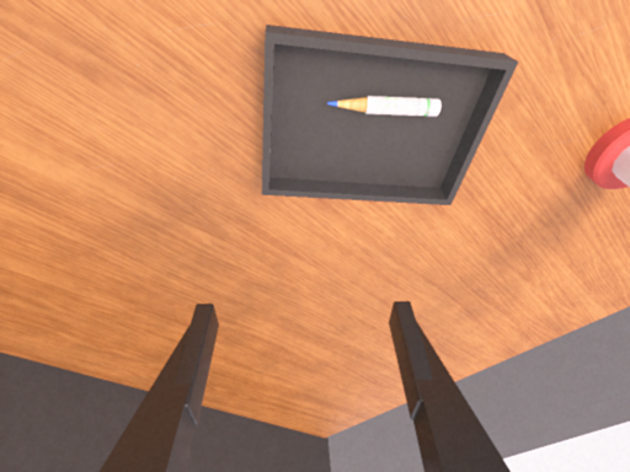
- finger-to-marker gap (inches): 11
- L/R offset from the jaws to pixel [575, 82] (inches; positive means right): +11
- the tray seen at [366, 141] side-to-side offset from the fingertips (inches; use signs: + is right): +3
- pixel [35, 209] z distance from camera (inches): 16
